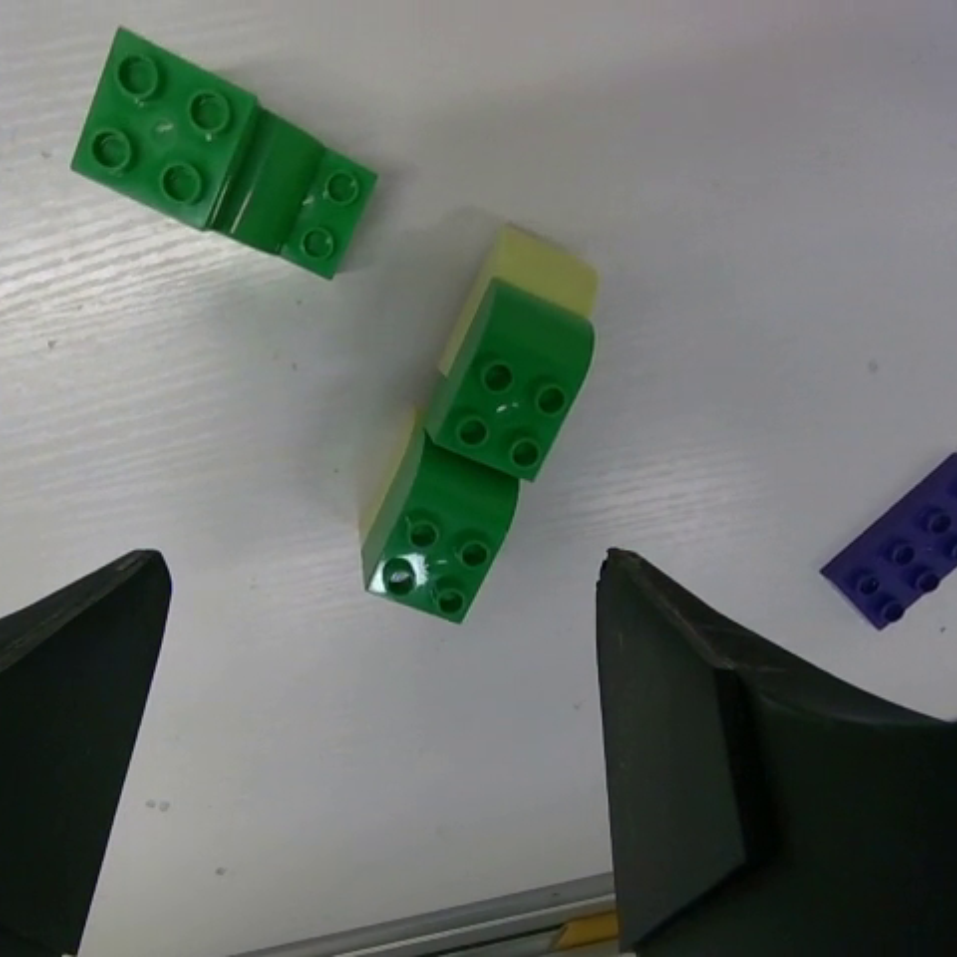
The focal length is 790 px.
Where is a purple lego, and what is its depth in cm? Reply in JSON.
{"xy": [946, 519], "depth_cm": 27.6}
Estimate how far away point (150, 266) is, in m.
0.24
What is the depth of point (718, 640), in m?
0.10
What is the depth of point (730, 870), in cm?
7.5
